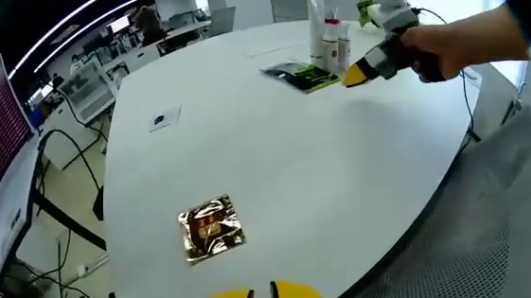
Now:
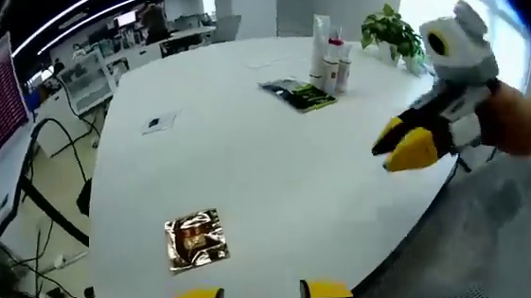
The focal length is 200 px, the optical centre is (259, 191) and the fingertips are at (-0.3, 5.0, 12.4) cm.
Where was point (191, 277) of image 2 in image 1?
[208, 267]
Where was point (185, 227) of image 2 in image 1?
[200, 217]
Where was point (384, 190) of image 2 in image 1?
[396, 164]
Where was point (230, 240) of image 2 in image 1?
[245, 225]
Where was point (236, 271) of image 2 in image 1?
[253, 256]
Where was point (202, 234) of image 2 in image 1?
[216, 222]
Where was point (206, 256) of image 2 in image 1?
[222, 244]
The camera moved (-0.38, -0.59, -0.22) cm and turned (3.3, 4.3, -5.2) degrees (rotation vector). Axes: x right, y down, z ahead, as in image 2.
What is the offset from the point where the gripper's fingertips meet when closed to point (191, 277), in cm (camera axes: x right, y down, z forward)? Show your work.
Same point in image 1: (208, 267)
Lens distortion: too large to triangulate
Estimated depth ≈ 17.7 cm
Right of the camera ≈ -6.7 cm
Down from the camera ≈ 8.6 cm
From the fingertips = (right, down, depth) - fingertips = (-6.7, 8.6, 17.7) - (-0.3, 5.0, 12.4) = (-6.4, 3.6, 5.3) cm
If I closed now, would that point be between the fingertips? no
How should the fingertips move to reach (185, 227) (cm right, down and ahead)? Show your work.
Same point in image 1: (200, 217)
Lens distortion: small
Without the rotation = (200, 217) rotated by (-3.3, -4.3, 5.2) degrees = (180, 223)
Shift in x = 180 - 185 = -5 px, too small to triangulate
Estimated depth ≈ 21.2 cm
Right of the camera ≈ -8.2 cm
Down from the camera ≈ 4.1 cm
From the fingertips = (right, down, depth) - fingertips = (-8.2, 4.1, 21.2) - (-0.3, 5.0, 12.4) = (-7.9, -0.9, 8.8) cm
If I closed now, would that point be between the fingertips? no
